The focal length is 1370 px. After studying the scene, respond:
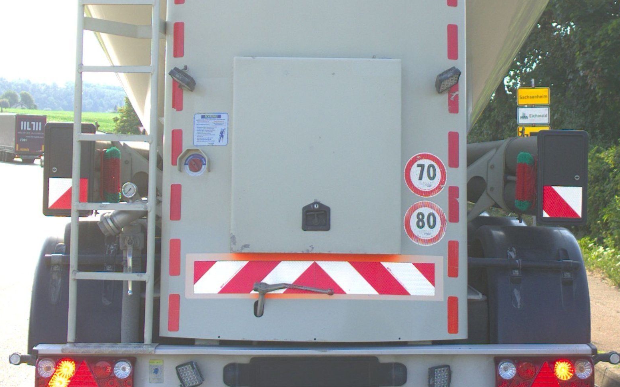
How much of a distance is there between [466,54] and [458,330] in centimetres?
121

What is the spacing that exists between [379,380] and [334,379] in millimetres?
199

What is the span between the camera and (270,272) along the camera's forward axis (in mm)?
5845

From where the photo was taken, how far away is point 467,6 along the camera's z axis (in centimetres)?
608

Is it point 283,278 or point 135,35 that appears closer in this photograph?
point 283,278

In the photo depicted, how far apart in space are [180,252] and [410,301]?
3.33 feet

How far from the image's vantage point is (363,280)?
5866 mm

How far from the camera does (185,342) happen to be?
5925 millimetres

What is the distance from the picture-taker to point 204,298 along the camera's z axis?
5903mm

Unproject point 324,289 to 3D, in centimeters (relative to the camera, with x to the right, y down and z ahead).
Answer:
(6, 41, 586)

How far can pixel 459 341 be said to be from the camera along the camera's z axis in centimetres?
591

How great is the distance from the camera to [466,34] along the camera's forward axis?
19.9 ft

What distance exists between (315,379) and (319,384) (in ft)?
0.37

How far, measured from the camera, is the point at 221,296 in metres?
5.85

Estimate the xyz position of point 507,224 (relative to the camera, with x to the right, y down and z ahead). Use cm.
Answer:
(115, 18, 798)

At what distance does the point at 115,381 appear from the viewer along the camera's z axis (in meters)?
5.90

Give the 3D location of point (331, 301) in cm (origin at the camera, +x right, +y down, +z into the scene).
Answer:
(9, 46, 584)

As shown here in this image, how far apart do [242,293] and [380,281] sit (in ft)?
1.95

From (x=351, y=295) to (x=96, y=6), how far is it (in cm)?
210

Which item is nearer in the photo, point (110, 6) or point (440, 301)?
point (440, 301)

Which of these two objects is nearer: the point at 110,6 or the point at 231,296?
the point at 231,296
